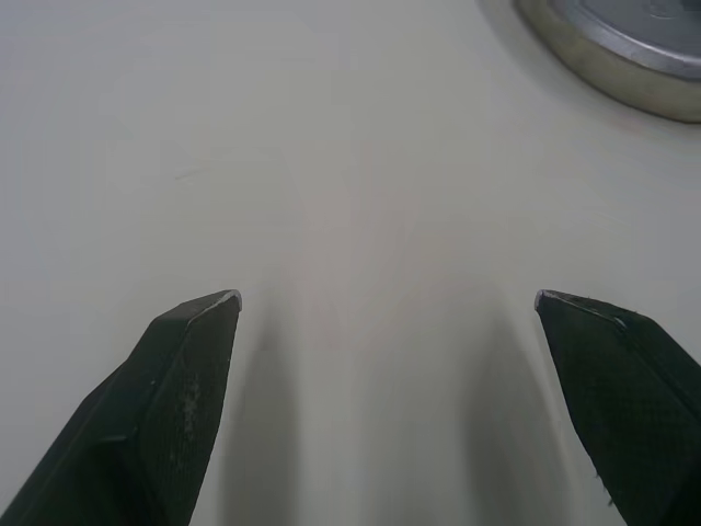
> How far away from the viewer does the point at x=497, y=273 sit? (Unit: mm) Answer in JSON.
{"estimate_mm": 125}
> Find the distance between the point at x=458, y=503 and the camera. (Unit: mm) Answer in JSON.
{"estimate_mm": 100}
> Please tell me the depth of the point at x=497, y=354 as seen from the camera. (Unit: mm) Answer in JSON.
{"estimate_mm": 115}
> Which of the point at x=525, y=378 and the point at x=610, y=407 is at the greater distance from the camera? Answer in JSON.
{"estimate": "point at x=525, y=378"}
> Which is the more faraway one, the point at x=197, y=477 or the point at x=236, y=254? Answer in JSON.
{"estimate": "point at x=236, y=254"}
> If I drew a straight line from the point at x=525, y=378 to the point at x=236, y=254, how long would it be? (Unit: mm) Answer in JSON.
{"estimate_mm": 91}
